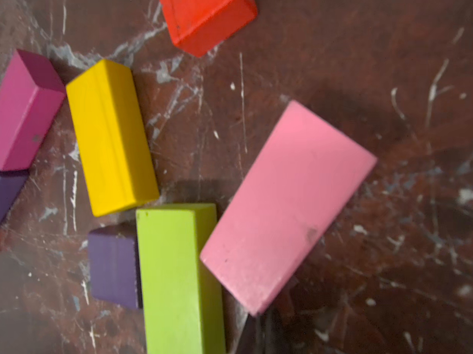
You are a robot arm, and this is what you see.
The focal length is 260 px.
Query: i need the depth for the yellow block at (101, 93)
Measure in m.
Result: 0.110 m
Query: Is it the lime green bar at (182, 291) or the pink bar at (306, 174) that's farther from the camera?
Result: the lime green bar
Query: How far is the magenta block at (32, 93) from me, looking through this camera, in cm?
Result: 13.1 cm
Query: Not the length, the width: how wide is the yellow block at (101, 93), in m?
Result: 0.031 m
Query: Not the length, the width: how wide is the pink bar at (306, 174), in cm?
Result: 2.8 cm
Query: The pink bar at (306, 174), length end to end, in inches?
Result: 2.3 in
